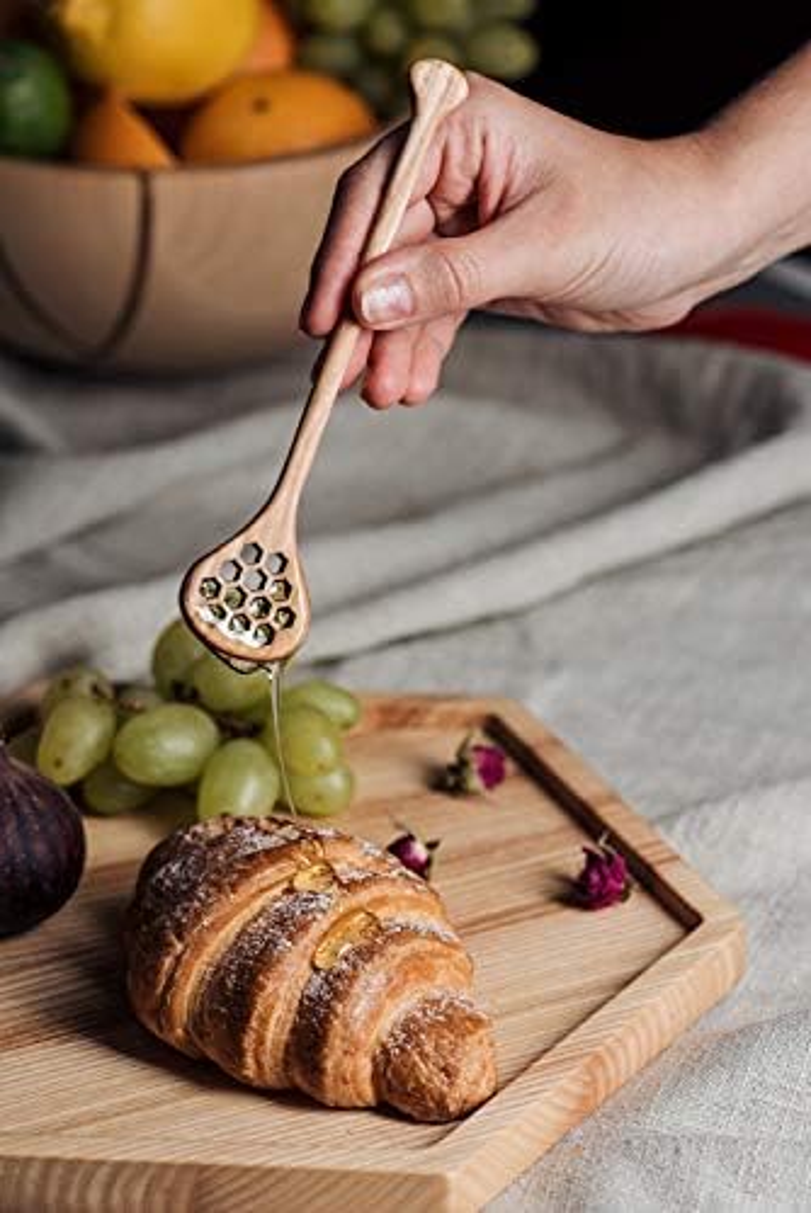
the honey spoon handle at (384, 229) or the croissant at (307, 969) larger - the honey spoon handle
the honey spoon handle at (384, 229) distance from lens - 87.2 cm
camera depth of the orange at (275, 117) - 116.6 cm
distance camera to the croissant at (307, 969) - 81.9 cm
